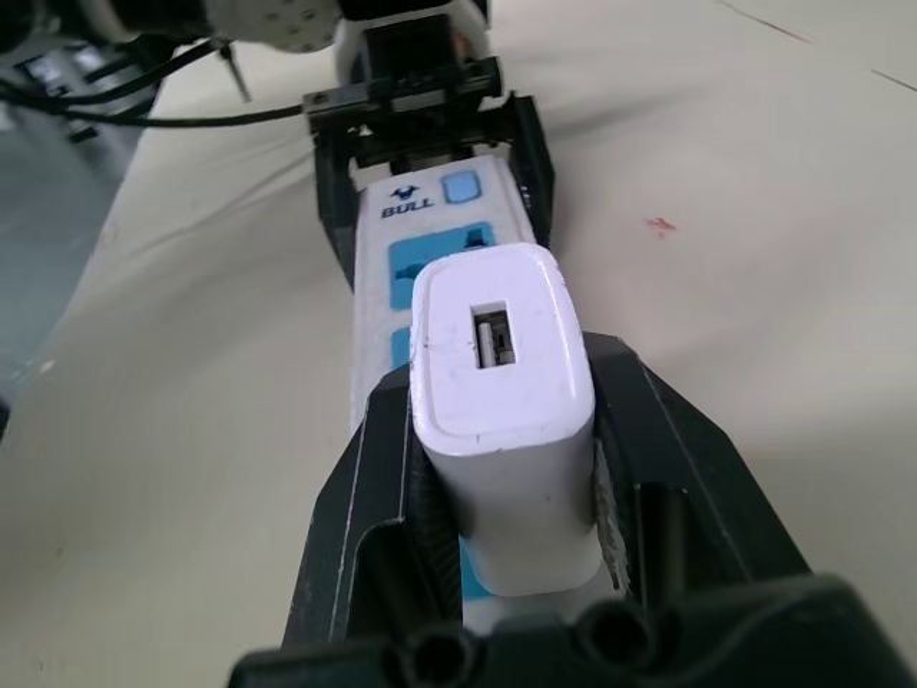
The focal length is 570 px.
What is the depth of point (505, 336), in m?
0.087
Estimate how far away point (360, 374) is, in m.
0.152
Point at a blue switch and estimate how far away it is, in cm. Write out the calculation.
Location: (463, 185)
Edges: (444, 192), (479, 183)
Apparent span = sqrt((479 - 444)**2 + (192 - 183)**2) = 36 px
Actual span ~ 1.2 cm
Distance from the camera = focal length * actual span / apparent span = 570 * 1.2 / 36 = 19.0 cm
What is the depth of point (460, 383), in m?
0.077
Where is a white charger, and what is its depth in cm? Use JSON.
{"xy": [502, 380], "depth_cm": 7.6}
